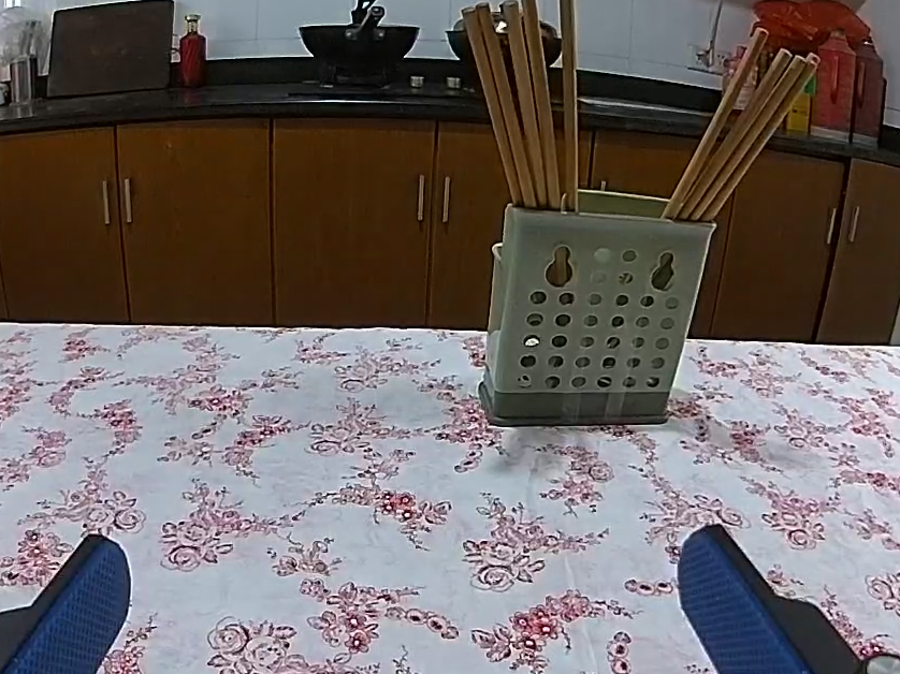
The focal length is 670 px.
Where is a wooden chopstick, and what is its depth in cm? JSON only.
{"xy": [469, 14], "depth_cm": 28.6}
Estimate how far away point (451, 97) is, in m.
1.52
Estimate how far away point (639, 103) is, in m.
1.99
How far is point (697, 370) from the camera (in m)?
0.51
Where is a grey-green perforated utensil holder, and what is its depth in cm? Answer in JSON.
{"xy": [595, 295], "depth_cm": 39.5}
